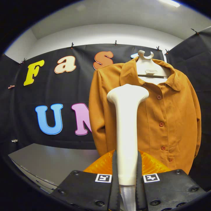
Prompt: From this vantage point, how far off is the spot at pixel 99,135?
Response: 27.5 cm

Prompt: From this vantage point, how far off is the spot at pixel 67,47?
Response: 88.1 cm

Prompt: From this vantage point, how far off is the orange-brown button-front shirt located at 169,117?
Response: 27.1 cm

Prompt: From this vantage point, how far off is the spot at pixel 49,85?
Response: 81.7 cm

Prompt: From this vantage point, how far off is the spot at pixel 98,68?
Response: 89.0 cm

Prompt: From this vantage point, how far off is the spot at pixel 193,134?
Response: 24.9 cm

